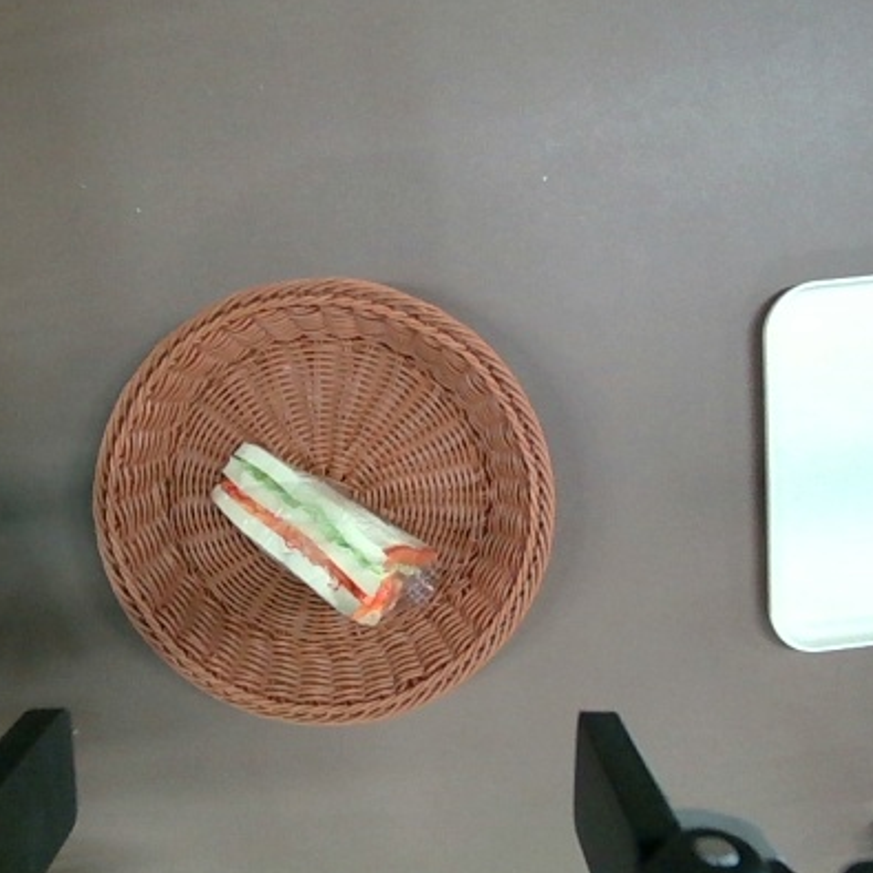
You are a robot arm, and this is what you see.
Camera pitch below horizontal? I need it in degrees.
79 degrees
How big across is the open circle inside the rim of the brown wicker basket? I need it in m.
0.273 m
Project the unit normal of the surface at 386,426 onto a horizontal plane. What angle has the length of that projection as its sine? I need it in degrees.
1 degree
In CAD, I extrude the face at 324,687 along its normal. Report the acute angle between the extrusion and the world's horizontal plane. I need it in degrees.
33 degrees
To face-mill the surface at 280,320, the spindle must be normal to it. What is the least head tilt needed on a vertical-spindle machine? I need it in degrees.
60 degrees
